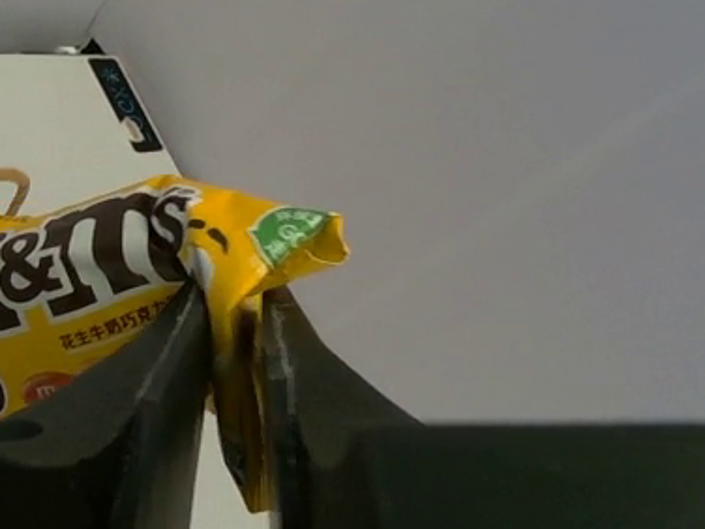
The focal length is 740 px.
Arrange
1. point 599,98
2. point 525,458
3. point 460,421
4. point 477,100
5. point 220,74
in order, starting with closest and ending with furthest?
point 525,458 < point 599,98 < point 477,100 < point 460,421 < point 220,74

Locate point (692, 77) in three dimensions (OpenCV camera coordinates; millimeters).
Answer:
(190, -106, 429)

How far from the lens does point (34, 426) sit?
0.073 meters

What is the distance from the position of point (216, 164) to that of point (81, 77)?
152 millimetres

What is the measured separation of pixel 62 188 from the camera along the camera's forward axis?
22.45 inches

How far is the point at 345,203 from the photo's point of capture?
0.582 m

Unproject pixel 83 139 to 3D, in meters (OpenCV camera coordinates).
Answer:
(-0.234, -0.108, 0.613)

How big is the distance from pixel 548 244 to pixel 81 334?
40.0 cm

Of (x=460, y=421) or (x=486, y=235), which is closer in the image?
(x=486, y=235)

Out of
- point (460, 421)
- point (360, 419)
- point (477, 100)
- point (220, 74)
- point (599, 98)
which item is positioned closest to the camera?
point (360, 419)

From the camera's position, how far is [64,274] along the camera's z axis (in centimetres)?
14.0

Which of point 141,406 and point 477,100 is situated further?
point 477,100

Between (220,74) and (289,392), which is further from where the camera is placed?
(220,74)

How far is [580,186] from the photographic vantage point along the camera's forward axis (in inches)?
18.84

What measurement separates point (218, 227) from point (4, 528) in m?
0.090

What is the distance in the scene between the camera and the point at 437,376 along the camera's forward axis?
1.872ft

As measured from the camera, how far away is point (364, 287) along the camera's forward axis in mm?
592

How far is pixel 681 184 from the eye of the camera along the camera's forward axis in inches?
17.54

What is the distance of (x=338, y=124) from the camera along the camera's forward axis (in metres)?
0.570

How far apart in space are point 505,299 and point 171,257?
414 mm

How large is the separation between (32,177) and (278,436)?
54.6 centimetres

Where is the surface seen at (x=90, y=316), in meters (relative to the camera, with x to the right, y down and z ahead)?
(-0.052, 0.010, 0.141)

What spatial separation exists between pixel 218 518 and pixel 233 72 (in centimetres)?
35.7
